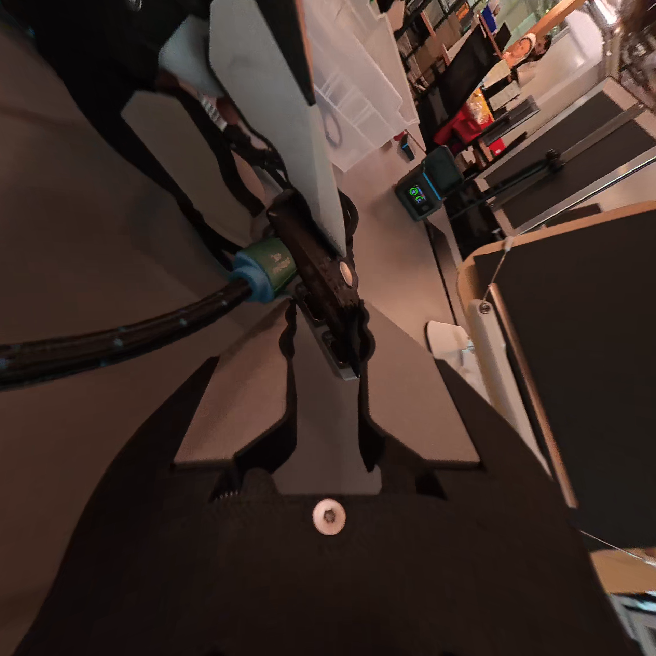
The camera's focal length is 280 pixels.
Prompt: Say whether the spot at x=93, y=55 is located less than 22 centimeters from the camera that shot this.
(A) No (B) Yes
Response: B

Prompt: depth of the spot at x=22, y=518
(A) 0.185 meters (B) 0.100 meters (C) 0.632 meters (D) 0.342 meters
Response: B

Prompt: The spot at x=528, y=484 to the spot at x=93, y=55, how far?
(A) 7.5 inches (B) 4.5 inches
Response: A

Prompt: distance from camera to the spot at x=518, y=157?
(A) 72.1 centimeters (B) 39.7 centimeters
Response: A

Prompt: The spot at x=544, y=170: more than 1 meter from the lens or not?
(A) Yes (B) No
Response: B

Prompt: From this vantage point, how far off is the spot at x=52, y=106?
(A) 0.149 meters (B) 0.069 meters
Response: A

